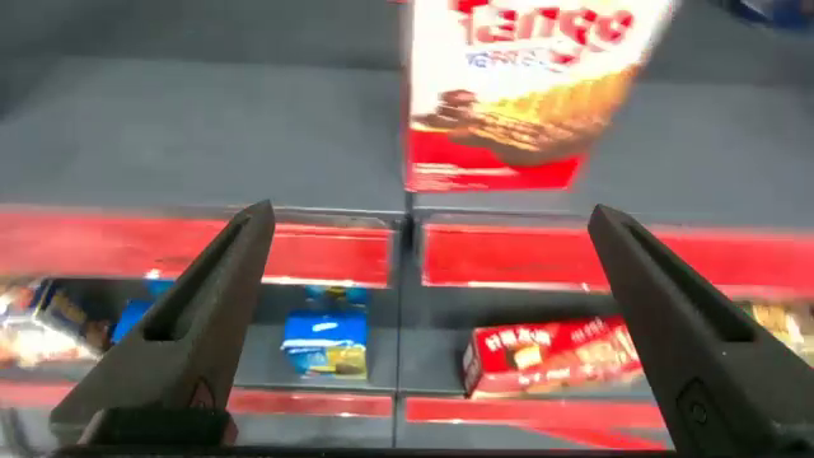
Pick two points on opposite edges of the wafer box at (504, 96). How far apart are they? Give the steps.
Actual size ~ 10.1 cm
Endpoints: (410, 96), (625, 96)
Apparent size = 625 - 410 = 215 px
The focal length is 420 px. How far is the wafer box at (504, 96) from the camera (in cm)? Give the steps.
Distance = focal length * actual size / apparent size = 420 * 10.1 / 215 = 19.7 cm
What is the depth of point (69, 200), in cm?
24.0
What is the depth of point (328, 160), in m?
0.264
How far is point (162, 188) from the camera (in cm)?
24.7
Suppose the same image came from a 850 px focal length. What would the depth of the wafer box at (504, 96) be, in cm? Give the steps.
Distance = focal length * actual size / apparent size = 850 * 10.1 / 215 = 39.9 cm
